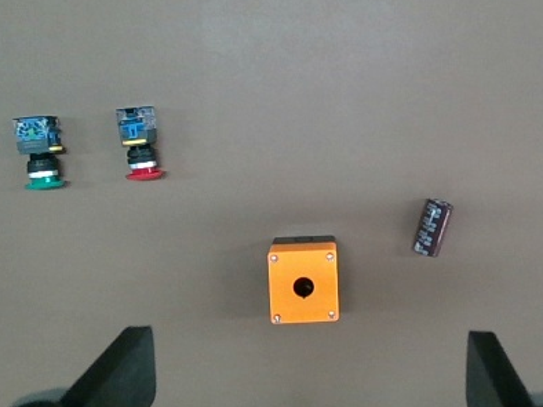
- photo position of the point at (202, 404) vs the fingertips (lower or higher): lower
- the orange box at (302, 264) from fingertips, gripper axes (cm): 3.6 to the left, 10.6 down, 38.7 forward
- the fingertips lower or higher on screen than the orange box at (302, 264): lower
